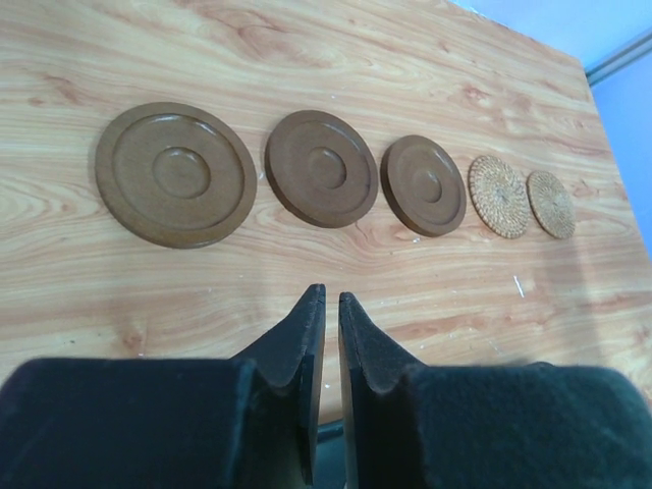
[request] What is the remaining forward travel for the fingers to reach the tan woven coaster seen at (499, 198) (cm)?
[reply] 27.5 cm in the pointing direction.
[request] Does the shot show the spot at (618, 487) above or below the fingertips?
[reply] The spot at (618, 487) appears below the fingertips in the shot.
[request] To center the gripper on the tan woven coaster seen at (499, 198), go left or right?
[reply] Hmm, right.
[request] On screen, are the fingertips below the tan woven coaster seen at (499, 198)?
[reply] Yes.
